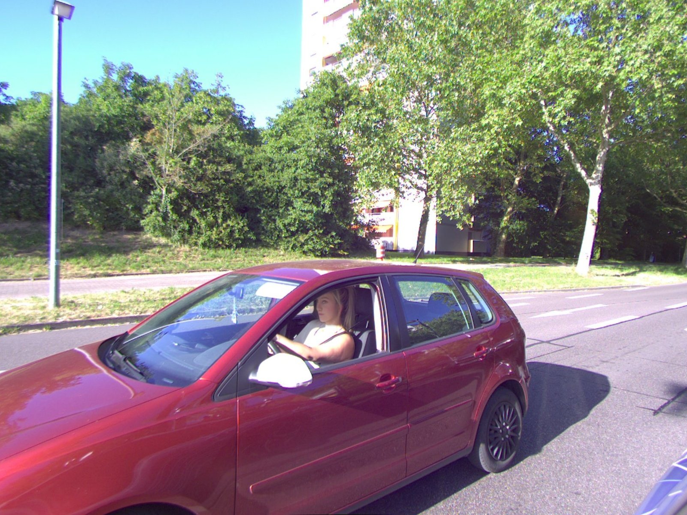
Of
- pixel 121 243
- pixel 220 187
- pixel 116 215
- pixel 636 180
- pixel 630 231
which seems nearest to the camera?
pixel 121 243

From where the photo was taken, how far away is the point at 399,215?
4835 centimetres

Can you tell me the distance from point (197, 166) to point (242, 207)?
503 cm

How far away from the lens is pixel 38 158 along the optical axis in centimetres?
1866

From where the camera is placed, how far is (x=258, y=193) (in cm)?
2202

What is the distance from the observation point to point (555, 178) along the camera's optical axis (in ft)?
131

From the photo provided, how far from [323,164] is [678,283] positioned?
19.6 meters

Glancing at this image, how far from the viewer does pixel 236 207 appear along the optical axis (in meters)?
22.0

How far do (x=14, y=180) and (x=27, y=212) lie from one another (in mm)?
1361

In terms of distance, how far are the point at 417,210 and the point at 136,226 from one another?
3248cm

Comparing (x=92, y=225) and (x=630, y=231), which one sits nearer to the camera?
(x=92, y=225)

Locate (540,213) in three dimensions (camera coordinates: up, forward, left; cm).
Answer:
(413, 4189, -1939)

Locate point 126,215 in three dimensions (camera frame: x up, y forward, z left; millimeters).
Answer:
(1826, 19380, 9892)

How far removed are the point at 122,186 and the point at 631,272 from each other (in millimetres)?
28653

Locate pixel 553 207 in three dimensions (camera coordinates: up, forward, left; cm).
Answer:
(529, 4696, -2313)

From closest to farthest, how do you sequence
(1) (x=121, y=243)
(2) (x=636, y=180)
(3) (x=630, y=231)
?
(1) (x=121, y=243) < (2) (x=636, y=180) < (3) (x=630, y=231)

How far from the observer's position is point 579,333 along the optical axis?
8.27 metres

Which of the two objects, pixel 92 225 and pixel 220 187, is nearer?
pixel 92 225

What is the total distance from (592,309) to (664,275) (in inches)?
752

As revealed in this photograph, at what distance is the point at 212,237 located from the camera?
19887 mm

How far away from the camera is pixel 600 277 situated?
68.7 feet

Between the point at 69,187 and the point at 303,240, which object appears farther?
the point at 303,240

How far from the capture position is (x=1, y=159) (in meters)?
18.0
